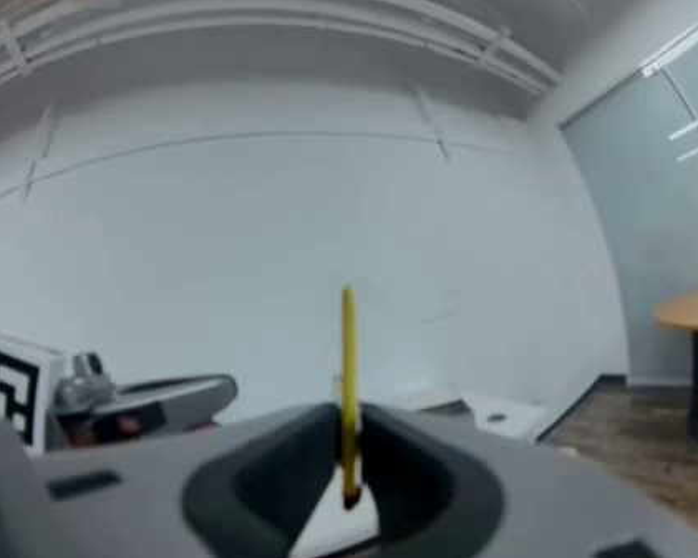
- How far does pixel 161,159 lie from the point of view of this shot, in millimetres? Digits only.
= 975
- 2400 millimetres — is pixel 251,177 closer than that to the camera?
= Yes.
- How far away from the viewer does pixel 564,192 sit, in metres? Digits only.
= 1.718
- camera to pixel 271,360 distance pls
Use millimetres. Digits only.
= 954
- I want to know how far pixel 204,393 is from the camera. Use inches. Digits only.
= 6.1
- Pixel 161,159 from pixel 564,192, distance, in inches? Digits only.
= 113.5
